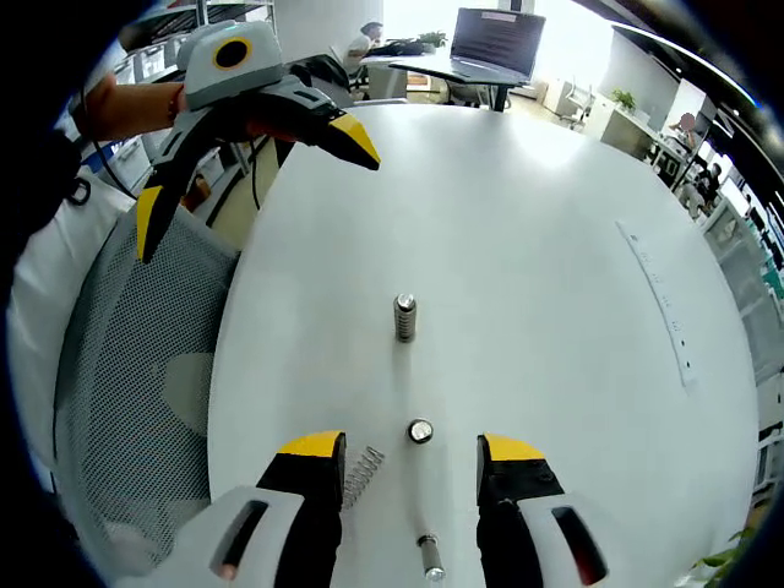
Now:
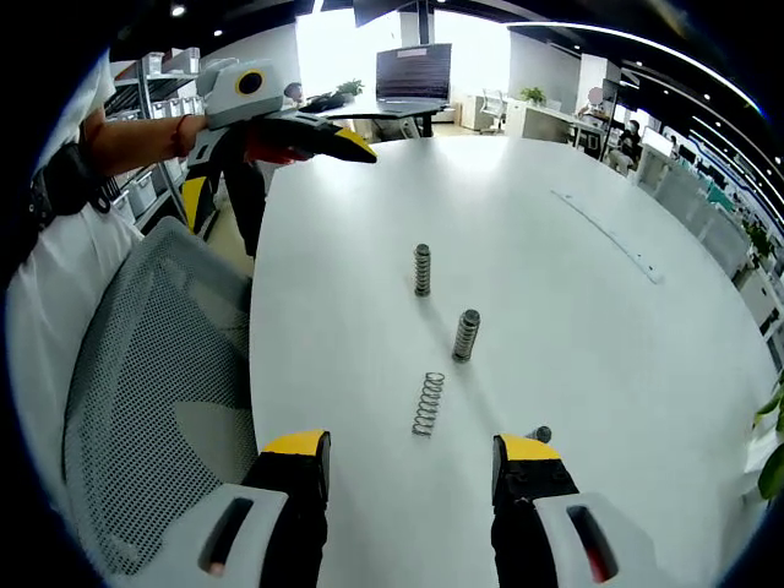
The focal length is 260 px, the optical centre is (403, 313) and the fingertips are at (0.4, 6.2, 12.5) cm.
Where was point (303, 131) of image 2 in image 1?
[298, 113]
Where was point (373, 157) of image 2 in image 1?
[374, 161]
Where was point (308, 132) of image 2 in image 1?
[303, 116]
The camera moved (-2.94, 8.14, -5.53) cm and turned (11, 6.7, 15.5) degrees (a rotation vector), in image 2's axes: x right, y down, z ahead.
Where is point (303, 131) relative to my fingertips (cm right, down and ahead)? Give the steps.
Match in image 1: (298, 113)
Lens distortion: too large to triangulate
Depth ~ 18.2 cm
Right of the camera ~ -9.2 cm
Down from the camera ~ -16.7 cm
From the fingertips = (right, down, depth) - fingertips = (-9.2, -16.7, 18.2) - (0.4, 6.2, 12.5) = (-9.6, -22.9, 5.7) cm
Would the fingertips close on that exact spot? no
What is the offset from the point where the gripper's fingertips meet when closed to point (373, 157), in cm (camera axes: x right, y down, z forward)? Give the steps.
Match in image 1: (374, 161)
Lens distortion: too large to triangulate
Depth ~ 19.8 cm
Right of the camera ~ -2.7 cm
Down from the camera ~ -13.8 cm
From the fingertips = (right, down, depth) - fingertips = (-2.7, -13.8, 19.8) - (0.4, 6.2, 12.5) = (-3.1, -20.0, 7.3) cm
Would the fingertips close on that exact spot? no
